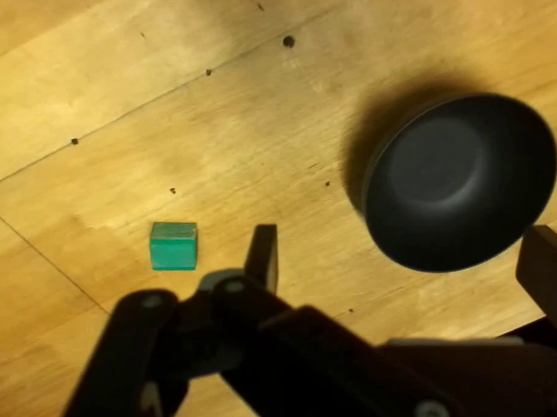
Range to the green block (m)? Answer: Approx. 0.416 m.
open gripper how much for the green block (m)? Answer: Approx. 0.043 m.
